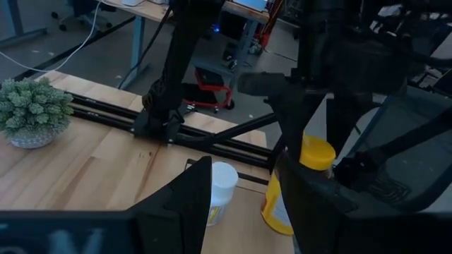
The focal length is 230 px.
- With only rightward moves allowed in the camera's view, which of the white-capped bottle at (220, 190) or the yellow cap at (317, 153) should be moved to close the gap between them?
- the white-capped bottle
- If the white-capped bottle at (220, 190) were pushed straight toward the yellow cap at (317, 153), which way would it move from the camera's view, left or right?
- right
